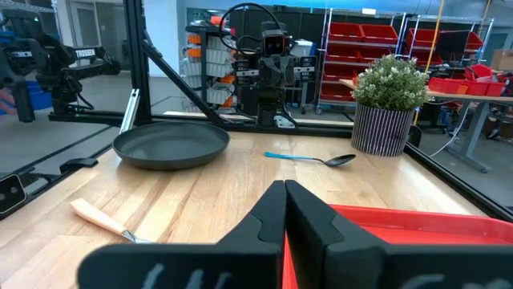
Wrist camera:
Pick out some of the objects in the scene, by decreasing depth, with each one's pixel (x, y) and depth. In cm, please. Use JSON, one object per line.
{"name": "red storage bin", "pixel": [329, 91], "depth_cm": 336.0}
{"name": "red storage bin", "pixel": [340, 53], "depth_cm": 319.1}
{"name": "red storage bin", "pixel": [367, 55], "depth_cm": 316.6}
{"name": "red storage bin", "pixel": [341, 31], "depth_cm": 314.8}
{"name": "red storage bin", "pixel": [422, 58], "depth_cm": 312.3}
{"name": "red storage bin", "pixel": [375, 34], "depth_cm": 311.1}
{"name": "red storage bin", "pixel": [423, 37], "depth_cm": 309.0}
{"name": "red storage bin", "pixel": [474, 42], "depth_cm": 295.5}
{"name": "black monitor", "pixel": [447, 42], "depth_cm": 279.7}
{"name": "red storage bin", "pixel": [447, 86], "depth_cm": 199.8}
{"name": "red storage bin", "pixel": [474, 87], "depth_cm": 195.6}
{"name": "red storage bin", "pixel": [494, 89], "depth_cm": 193.8}
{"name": "black frying pan", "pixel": [171, 145], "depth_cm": 57.9}
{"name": "black monitor", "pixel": [24, 24], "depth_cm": 57.6}
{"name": "potted plant", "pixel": [387, 95], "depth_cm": 54.4}
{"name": "spoon with blue handle", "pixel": [341, 160], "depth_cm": 53.2}
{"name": "red plastic tray", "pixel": [393, 226], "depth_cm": 35.8}
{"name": "fork with wooden handle", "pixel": [81, 207], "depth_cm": 35.2}

